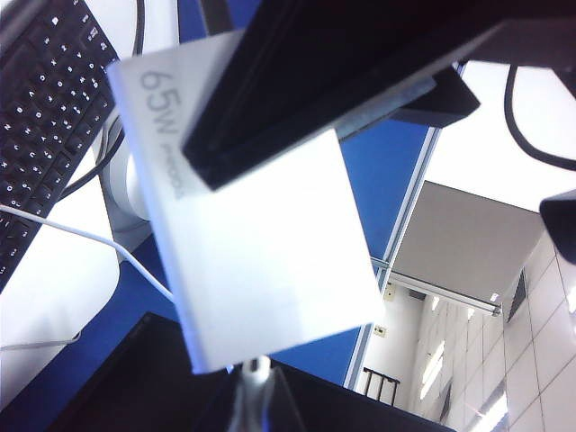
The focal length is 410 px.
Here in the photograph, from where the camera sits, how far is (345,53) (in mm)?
75

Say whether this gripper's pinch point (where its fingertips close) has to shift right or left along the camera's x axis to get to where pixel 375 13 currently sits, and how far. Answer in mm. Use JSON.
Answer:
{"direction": "right", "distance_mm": 24}

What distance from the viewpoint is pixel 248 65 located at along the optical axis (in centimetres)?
7.6

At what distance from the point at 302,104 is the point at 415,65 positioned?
0.82 inches

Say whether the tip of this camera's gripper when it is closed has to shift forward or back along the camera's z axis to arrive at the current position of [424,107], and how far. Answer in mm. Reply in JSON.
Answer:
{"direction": "forward", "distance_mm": 45}

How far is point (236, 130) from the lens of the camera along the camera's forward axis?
3.08 inches

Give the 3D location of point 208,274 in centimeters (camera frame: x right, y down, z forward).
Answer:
(-1.8, 1.2, 8.6)

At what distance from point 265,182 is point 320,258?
0.021m

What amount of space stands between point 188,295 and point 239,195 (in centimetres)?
2.4

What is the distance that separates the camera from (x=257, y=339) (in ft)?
0.287

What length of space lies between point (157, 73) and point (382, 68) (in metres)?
0.045

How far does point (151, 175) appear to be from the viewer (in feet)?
0.277

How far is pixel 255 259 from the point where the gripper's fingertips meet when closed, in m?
0.029

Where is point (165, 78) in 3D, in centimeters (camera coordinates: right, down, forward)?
(-2.6, -2.8, 8.4)

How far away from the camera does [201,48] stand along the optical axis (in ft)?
0.281

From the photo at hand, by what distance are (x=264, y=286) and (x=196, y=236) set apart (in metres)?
0.018

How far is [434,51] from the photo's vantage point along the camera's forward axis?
70 mm

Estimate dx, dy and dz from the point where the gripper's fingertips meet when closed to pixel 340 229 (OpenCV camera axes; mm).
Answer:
(19, -34, -6)

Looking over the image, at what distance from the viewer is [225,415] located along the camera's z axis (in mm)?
79

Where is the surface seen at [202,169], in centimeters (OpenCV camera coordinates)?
(-1.8, -0.9, 8.2)

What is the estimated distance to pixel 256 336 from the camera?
0.087m
